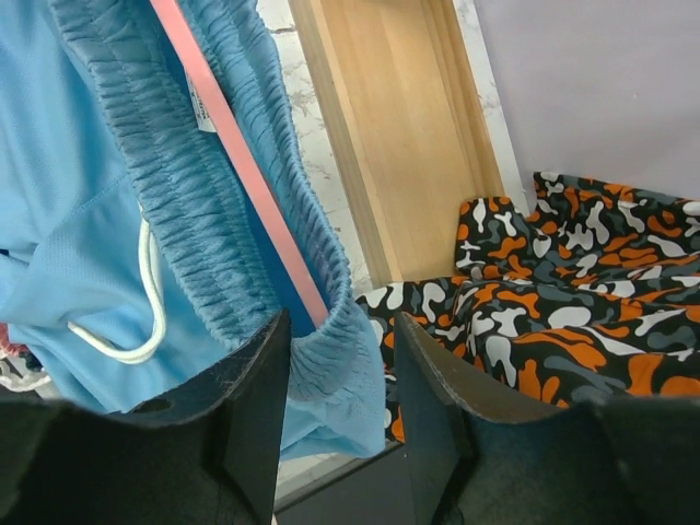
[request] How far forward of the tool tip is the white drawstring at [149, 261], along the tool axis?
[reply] About 8.8cm.
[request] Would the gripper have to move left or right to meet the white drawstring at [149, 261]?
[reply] Looks like left.
